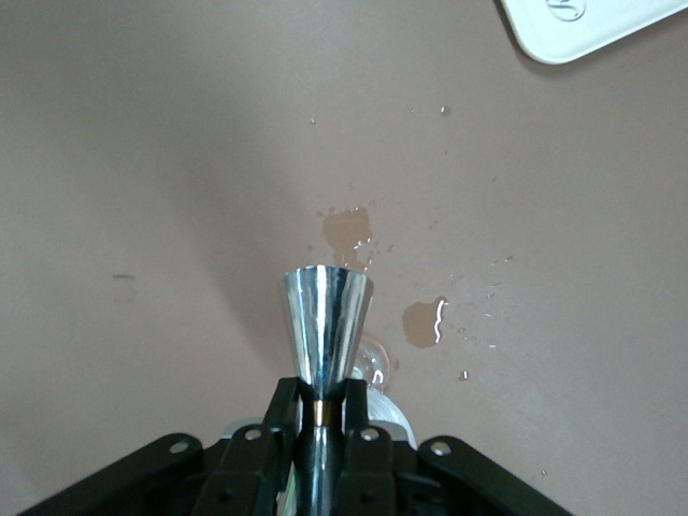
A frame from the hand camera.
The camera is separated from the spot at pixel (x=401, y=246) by 35.0 centimetres.
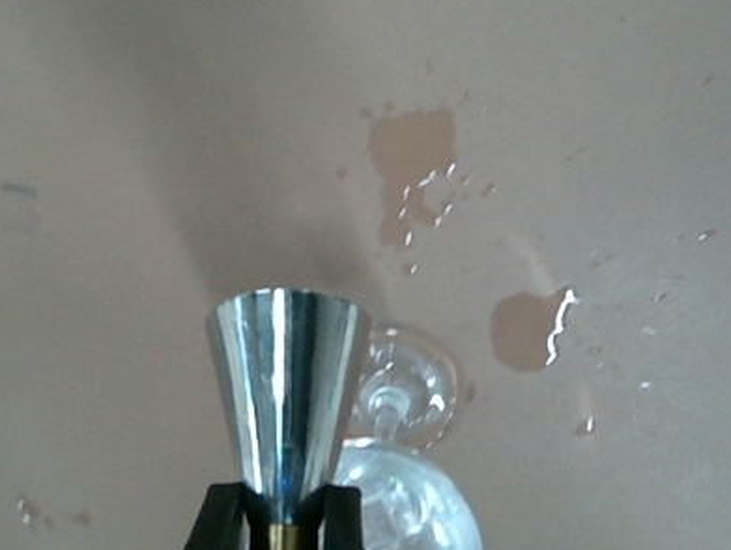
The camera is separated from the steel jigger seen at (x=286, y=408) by 15.5 centimetres.
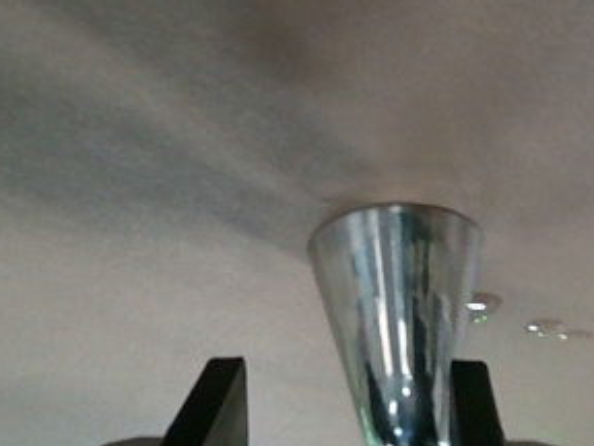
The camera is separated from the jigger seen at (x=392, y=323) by 16.6 centimetres.
